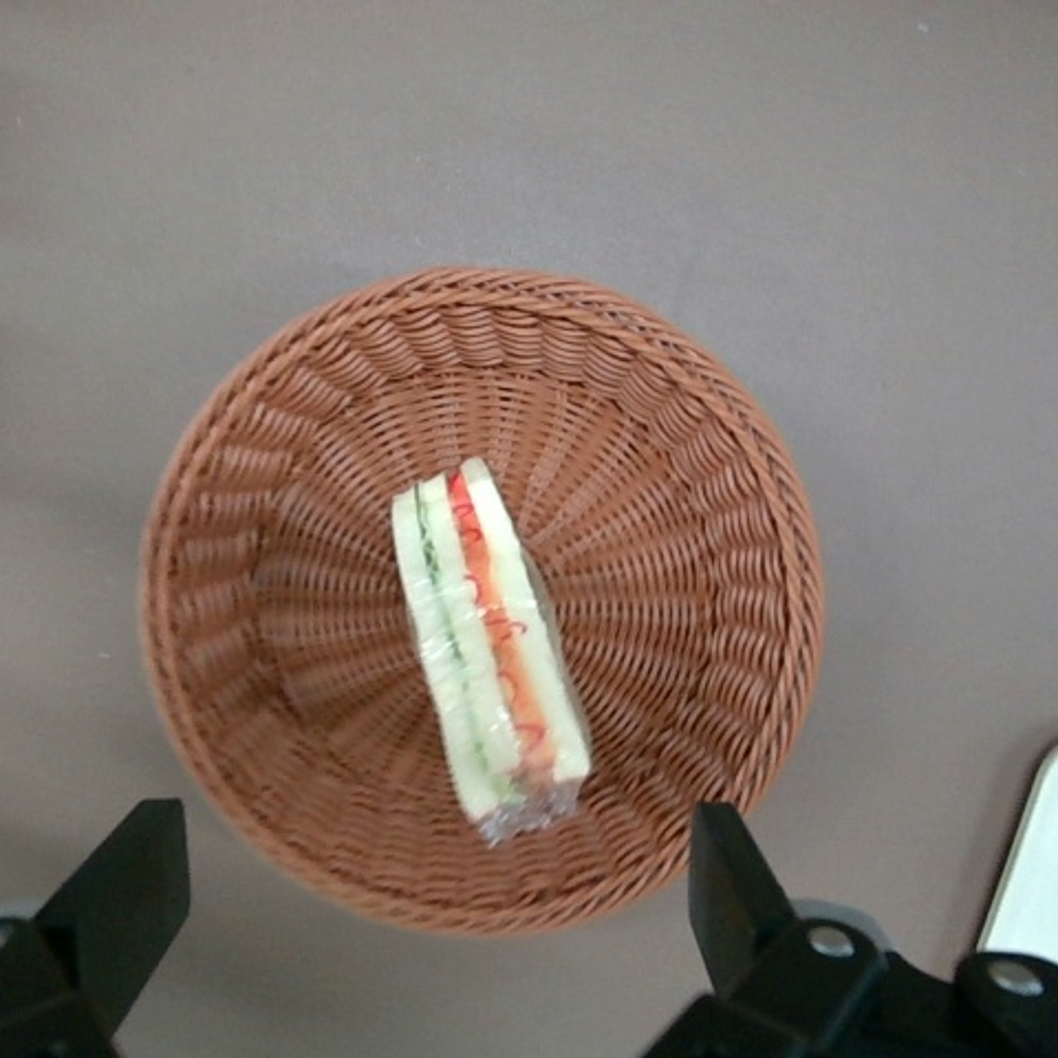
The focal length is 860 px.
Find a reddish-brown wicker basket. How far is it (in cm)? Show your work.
Position in the image: (651, 490)
Opposite edges: (242, 830), (722, 365)
Size in the image = sqrt((722 - 242)^2 + (830 - 365)^2) = 668 px
Real size ≈ 28.9 cm
Depth = focal length * real size / size in the image = 860 * 28.9 / 668 = 37.2 cm
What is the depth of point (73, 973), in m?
0.111
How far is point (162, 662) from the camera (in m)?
0.374
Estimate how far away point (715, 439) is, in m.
0.364
